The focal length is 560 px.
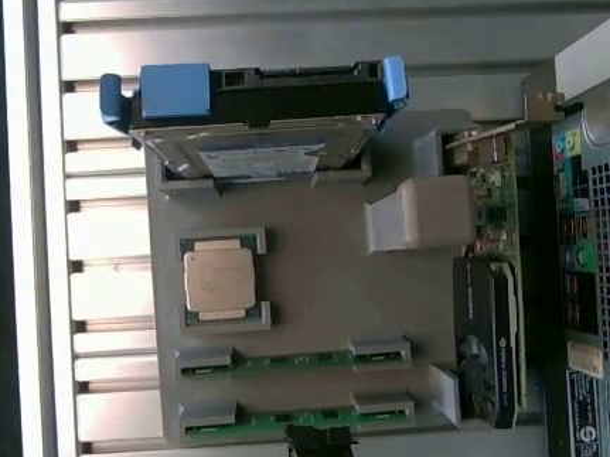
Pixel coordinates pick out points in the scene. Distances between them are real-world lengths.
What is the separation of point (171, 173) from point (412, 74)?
0.578 ft

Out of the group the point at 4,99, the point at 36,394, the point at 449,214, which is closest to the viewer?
the point at 449,214

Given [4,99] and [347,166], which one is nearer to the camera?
[347,166]

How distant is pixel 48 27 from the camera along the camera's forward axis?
0.369 m

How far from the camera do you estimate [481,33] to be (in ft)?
1.264

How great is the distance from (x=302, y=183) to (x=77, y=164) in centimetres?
15.0

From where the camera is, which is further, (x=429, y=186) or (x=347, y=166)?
(x=347, y=166)

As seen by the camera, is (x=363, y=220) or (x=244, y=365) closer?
(x=244, y=365)

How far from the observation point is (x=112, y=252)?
0.365 meters

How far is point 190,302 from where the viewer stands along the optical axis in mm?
345

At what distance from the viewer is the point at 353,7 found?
38.2cm

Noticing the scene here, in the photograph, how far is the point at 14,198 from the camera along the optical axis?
364 mm

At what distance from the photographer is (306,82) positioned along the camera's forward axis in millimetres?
219

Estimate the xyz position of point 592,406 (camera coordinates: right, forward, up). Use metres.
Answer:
(0.184, 0.357, -0.114)

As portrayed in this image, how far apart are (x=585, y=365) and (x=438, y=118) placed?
18.0cm

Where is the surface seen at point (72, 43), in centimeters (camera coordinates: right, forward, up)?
(-15.6, 37.0, 12.4)

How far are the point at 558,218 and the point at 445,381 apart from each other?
0.128 metres

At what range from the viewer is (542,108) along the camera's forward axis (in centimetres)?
25.4

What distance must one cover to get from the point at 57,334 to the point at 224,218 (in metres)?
0.134

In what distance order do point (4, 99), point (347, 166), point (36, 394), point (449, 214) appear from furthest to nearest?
point (4, 99), point (36, 394), point (347, 166), point (449, 214)

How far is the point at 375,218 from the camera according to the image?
34.4 centimetres

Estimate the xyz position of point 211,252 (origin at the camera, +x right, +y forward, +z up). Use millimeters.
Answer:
(-58, 346, -15)

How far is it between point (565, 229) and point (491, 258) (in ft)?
0.256
